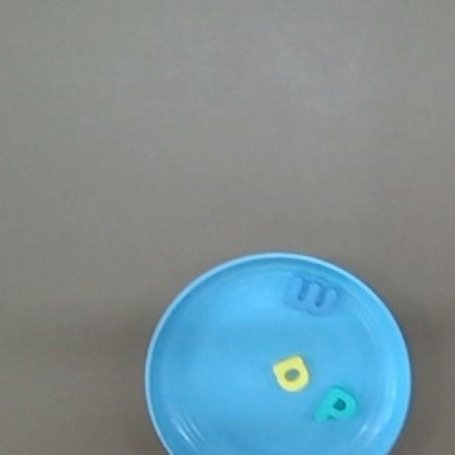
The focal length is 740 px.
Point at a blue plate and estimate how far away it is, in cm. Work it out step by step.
Pixel: (280, 383)
Edges: (146, 381), (410, 381)
Span in the image = 410 - 146 = 264 px
Physical span ≈ 19.8 cm
Distance = focal length * physical span / span in the image = 740 * 19.8 / 264 = 55.5 cm
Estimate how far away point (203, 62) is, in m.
0.529
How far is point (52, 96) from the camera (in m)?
0.528
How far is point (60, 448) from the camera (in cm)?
58.2
